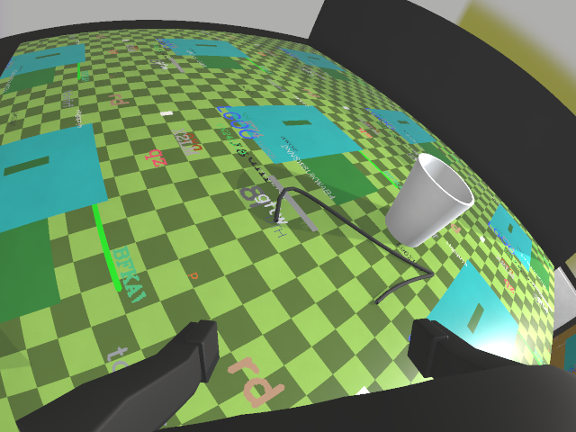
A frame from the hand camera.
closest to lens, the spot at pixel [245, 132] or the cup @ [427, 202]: the cup @ [427, 202]
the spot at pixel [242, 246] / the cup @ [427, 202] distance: 0.166 m
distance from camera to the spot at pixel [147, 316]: 0.145 m
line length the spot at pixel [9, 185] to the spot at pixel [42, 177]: 0.035 m
